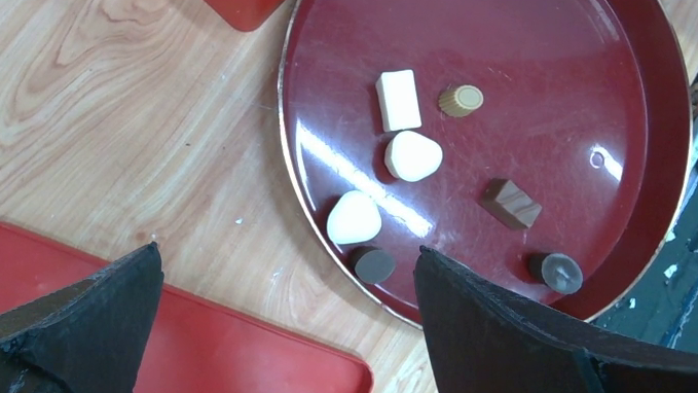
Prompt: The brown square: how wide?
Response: 0.024 m

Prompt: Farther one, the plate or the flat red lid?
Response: The plate

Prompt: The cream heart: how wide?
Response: 0.034 m

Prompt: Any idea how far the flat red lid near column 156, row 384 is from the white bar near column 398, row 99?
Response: 0.225 m

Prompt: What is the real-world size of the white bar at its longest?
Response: 0.036 m

